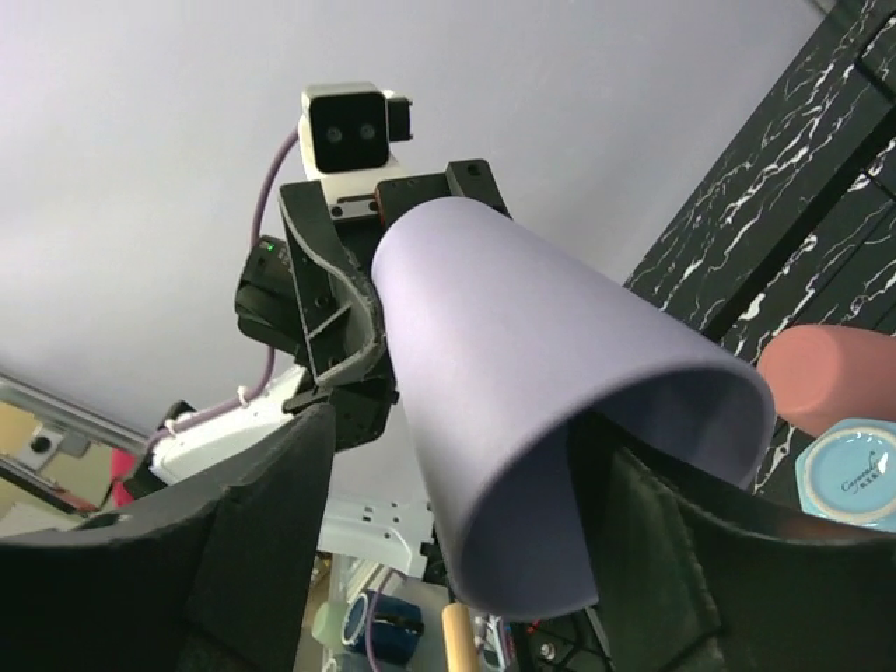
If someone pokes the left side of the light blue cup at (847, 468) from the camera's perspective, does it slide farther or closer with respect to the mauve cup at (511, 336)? Farther.
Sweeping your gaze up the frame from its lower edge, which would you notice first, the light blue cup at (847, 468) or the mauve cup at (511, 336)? The light blue cup.
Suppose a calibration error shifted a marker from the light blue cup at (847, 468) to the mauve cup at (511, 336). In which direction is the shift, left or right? Left.
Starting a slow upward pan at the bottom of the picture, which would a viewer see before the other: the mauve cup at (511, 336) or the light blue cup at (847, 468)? The light blue cup.
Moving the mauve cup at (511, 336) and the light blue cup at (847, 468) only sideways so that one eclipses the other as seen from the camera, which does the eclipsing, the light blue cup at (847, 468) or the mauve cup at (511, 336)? The mauve cup.
